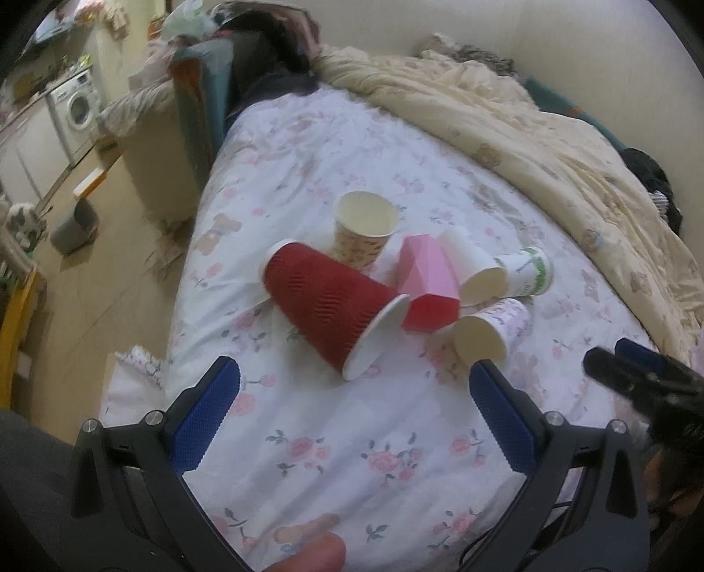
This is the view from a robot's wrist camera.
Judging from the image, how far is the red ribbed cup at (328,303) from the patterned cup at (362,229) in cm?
9 cm
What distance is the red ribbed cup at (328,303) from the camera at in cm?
21 cm
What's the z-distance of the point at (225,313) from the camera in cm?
24 cm
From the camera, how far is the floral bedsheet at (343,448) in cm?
20 cm
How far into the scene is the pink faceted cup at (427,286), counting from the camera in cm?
24 cm
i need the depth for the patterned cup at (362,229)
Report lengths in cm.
26 cm
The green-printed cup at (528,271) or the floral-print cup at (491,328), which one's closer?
the floral-print cup
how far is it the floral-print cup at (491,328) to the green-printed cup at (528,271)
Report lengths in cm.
12 cm
